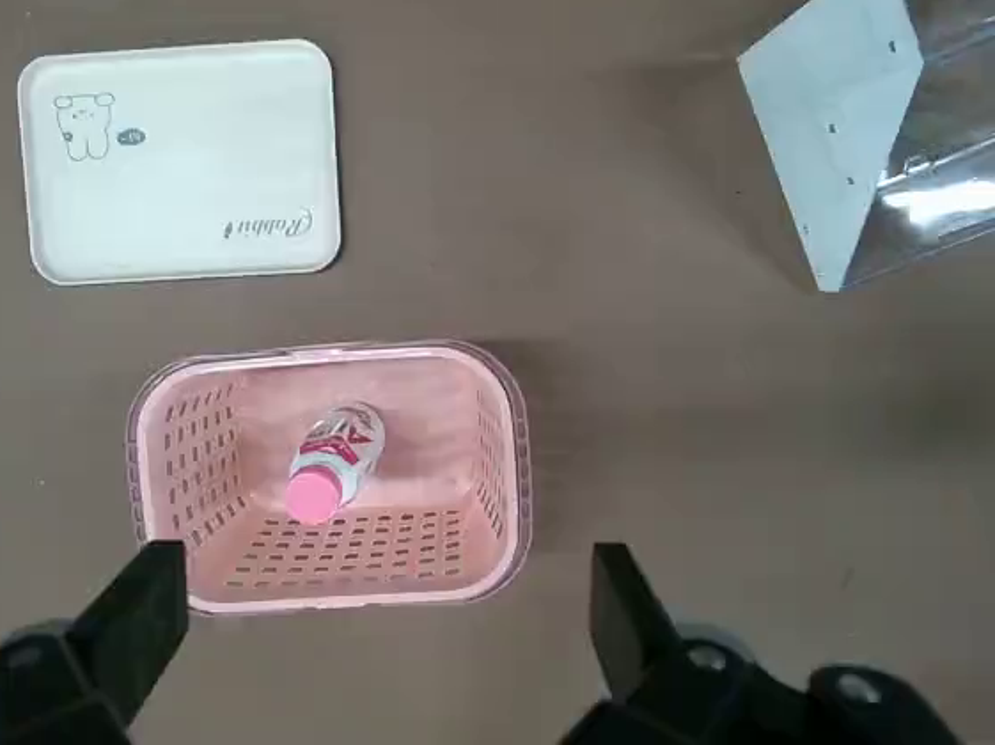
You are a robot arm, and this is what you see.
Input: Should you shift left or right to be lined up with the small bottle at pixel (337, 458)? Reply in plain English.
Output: Left, that's it.
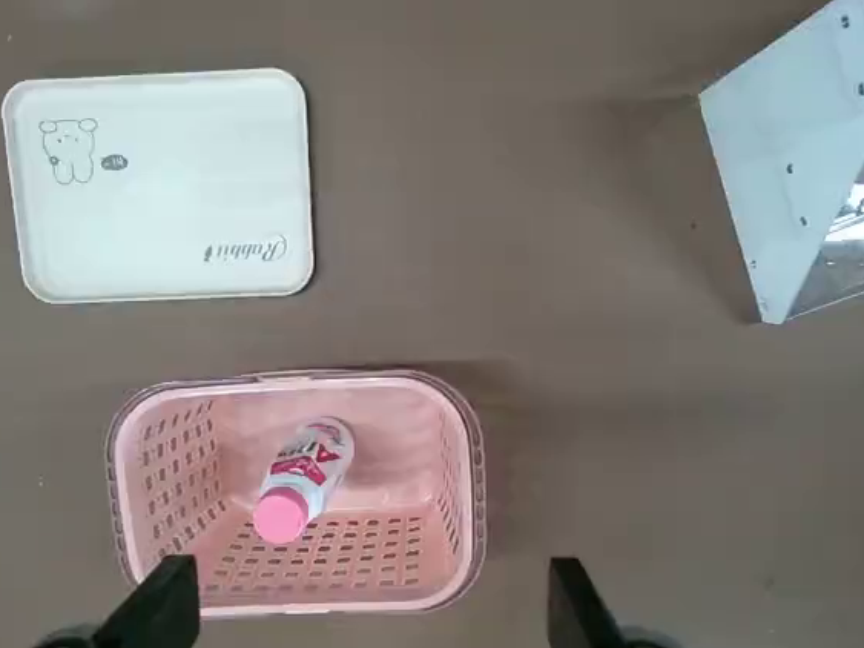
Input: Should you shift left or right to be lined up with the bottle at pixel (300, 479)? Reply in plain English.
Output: Left, that's it.
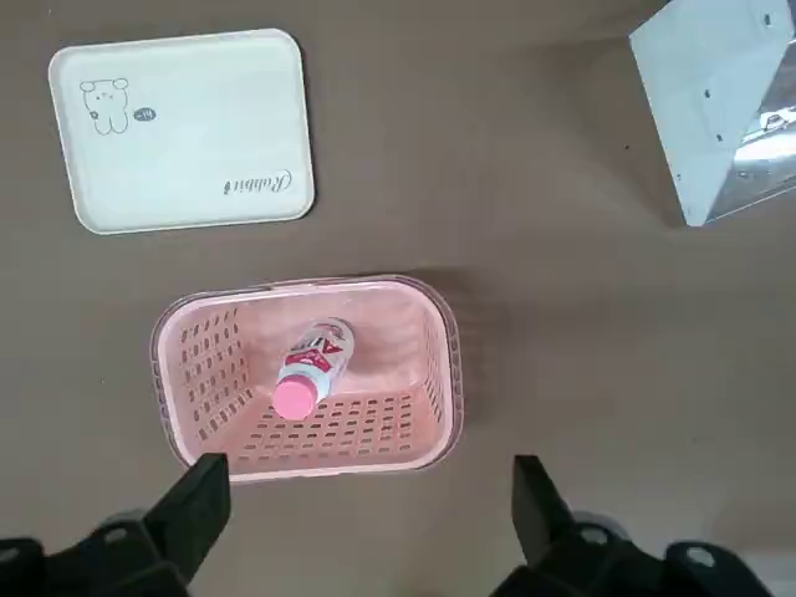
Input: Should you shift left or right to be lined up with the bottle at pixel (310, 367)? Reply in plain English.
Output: Left, that's it.
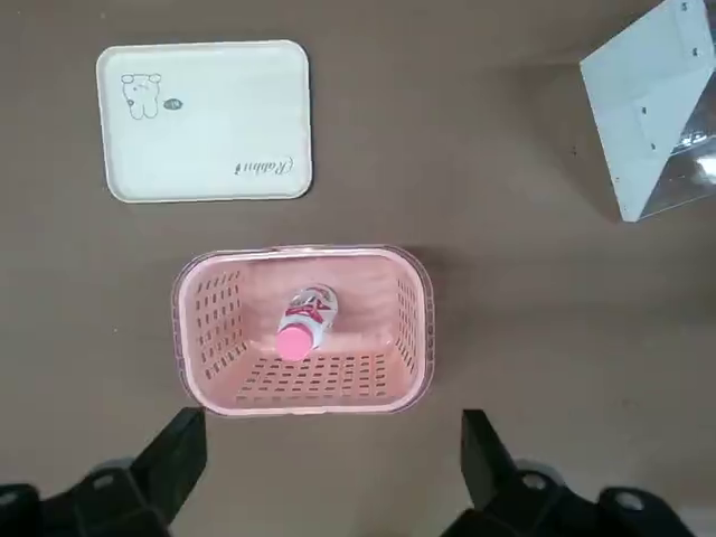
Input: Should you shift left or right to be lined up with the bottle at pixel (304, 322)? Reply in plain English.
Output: Left, that's it.
